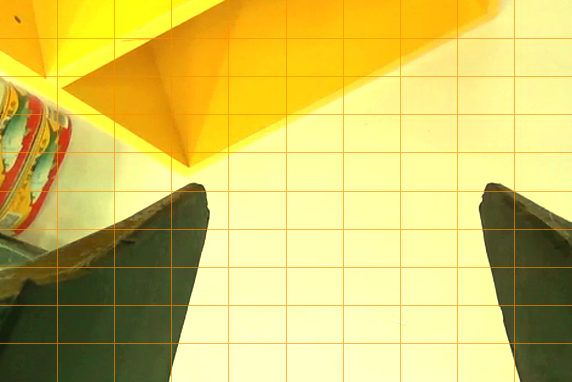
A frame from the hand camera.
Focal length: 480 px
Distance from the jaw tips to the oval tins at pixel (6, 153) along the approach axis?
188 millimetres

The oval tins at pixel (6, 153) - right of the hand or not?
no

